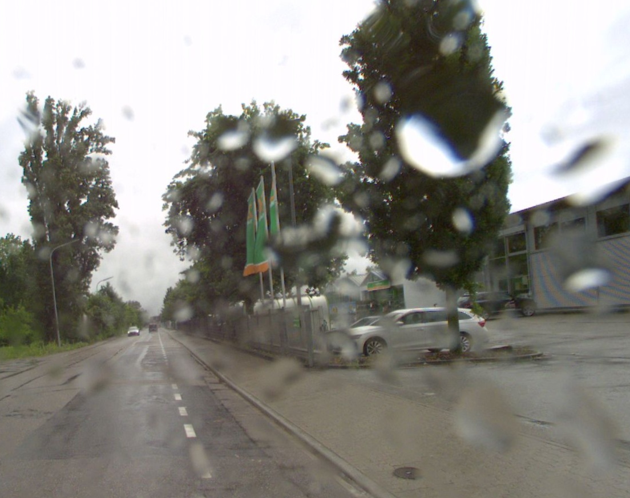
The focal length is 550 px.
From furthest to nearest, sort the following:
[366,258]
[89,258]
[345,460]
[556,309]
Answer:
[89,258] → [556,309] → [366,258] → [345,460]

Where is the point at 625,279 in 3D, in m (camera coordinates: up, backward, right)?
(-1.94, -34.99, 15.45)

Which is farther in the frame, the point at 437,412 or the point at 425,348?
the point at 425,348

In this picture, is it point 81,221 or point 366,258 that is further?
point 81,221

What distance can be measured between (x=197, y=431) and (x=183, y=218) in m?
20.9

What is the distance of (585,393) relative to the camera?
948cm

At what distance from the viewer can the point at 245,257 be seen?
28611mm

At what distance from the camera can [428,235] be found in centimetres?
1591

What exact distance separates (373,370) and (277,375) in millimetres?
2439

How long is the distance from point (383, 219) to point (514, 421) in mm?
9660

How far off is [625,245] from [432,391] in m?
28.5

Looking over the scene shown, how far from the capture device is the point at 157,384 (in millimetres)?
13816

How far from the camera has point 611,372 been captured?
39.6 ft

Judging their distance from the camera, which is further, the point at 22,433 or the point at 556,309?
the point at 556,309

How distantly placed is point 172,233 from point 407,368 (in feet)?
60.7

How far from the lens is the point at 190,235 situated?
27.9 meters

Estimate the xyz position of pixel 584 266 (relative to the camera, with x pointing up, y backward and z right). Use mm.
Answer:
(-1365, -37819, 14632)

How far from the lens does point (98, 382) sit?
45.6 feet

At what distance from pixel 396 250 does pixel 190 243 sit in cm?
1381

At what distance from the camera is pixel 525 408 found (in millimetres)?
8380

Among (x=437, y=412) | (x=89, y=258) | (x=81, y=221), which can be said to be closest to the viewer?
(x=437, y=412)

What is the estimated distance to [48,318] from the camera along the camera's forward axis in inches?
2193

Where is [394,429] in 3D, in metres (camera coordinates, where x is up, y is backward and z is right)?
(-2.26, -7.28, 0.94)
